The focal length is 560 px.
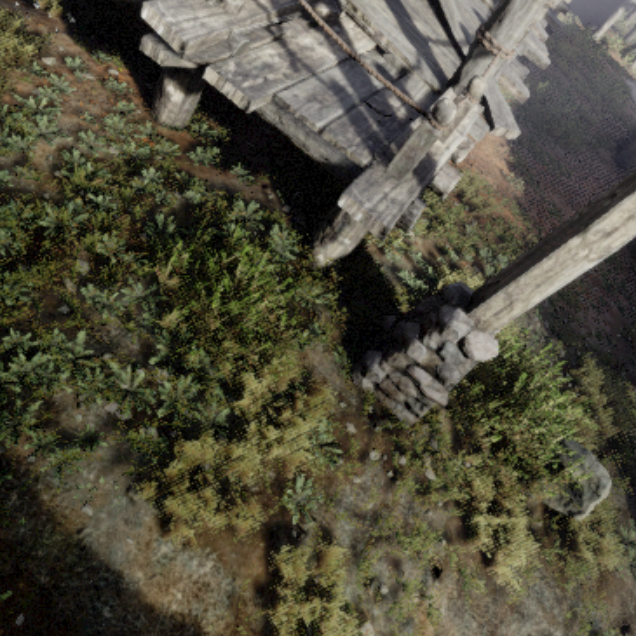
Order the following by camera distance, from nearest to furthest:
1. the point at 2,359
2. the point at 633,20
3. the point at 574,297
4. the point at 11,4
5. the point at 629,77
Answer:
the point at 2,359 → the point at 11,4 → the point at 574,297 → the point at 629,77 → the point at 633,20

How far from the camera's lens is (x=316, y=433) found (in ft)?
15.7

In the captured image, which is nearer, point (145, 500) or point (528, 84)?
point (145, 500)

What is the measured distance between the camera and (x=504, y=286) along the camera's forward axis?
4370mm

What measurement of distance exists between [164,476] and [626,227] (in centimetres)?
359

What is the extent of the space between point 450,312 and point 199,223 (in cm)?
242

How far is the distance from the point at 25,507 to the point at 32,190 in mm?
2389

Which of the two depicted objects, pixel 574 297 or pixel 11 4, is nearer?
pixel 11 4

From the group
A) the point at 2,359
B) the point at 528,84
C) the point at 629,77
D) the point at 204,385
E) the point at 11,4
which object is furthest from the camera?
the point at 629,77

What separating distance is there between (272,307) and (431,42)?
4.72 m

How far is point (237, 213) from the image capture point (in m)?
5.27

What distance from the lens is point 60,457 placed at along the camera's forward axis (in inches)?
142

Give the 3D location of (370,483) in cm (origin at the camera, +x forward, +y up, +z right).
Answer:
(487, -136, 45)

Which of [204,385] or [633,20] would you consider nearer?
[204,385]

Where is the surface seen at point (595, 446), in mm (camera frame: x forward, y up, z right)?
(6712, -1481, 3270)

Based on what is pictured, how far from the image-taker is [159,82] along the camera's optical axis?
546 cm

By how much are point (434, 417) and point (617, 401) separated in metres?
3.30

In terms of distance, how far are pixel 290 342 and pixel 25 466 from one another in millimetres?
2067

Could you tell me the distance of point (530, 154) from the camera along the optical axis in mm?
11762

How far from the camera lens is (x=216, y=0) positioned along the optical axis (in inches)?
183

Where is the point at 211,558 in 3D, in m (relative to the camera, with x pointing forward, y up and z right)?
(3.90, -1.56, -0.70)

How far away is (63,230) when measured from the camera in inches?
168

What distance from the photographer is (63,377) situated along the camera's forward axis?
3.78m
